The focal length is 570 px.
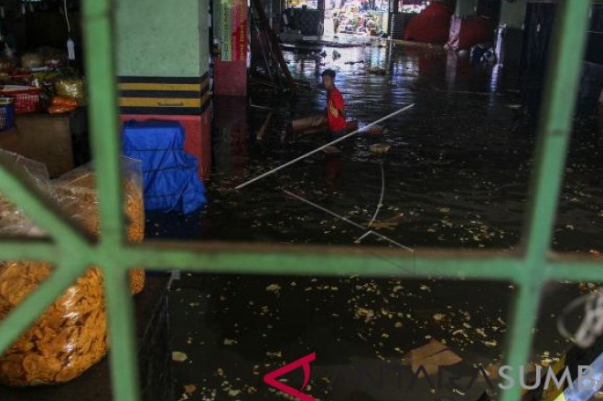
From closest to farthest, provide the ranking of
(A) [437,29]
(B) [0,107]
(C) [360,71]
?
(B) [0,107], (C) [360,71], (A) [437,29]

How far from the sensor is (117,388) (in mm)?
1179

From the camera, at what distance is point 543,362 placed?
372 cm

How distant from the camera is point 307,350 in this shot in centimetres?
382

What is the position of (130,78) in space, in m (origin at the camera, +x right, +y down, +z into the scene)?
(-1.97, -1.42, 6.59)

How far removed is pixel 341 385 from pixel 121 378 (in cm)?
253

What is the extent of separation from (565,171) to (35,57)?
7624 millimetres

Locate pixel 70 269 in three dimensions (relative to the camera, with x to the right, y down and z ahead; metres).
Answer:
(-0.44, 0.13, 1.10)

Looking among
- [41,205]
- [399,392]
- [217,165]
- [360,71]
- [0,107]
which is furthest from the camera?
[360,71]

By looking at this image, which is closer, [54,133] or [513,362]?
[513,362]

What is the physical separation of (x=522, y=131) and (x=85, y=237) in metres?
10.5

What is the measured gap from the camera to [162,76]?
261 inches

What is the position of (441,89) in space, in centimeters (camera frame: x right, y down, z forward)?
(373, -297, 1489)

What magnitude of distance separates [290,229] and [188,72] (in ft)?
7.64

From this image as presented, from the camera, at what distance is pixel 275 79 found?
13.9 meters

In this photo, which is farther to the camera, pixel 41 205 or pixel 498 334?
pixel 498 334

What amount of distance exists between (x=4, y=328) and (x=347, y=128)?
8.58m

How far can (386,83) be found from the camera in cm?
1536

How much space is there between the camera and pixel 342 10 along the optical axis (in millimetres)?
46647

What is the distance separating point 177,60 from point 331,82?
9.67ft

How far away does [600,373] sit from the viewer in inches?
92.6

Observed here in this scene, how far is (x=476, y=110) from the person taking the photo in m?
12.2
